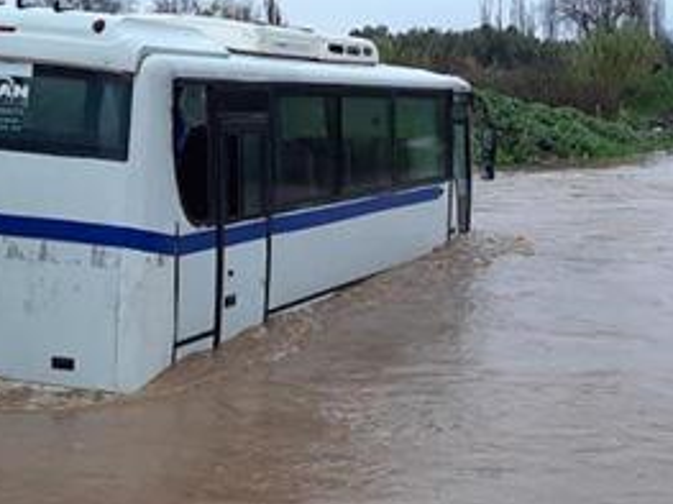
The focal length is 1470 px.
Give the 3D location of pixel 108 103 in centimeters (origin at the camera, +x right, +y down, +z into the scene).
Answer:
(-138, -91, 905)

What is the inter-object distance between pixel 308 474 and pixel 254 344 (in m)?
2.47

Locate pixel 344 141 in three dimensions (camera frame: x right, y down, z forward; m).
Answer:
(0.07, -0.94, 12.56)

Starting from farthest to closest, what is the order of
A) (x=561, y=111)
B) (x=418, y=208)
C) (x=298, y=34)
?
(x=561, y=111) > (x=418, y=208) > (x=298, y=34)

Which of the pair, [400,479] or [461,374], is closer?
[400,479]

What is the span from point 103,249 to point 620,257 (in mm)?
9651

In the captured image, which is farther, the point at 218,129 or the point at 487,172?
the point at 487,172

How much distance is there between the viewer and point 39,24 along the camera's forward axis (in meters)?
9.45

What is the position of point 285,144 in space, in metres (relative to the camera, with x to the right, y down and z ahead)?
(-0.38, -0.81, 11.16)

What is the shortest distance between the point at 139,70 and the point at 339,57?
430 cm

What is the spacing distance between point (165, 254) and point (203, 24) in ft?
7.52

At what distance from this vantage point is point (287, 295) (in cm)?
1139

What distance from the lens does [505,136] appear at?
36039 mm

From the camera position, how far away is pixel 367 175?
13.2m

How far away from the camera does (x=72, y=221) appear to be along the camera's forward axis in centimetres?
905

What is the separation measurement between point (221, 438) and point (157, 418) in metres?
0.45

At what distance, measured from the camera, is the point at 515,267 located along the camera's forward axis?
15.9 meters

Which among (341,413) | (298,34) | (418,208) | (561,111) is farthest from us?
(561,111)

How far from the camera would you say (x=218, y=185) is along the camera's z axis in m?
9.84

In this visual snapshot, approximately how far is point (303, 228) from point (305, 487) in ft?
13.2

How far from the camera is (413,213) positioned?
14.8 m

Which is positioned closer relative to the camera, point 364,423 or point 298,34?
point 364,423

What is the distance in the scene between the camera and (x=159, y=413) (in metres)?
9.01
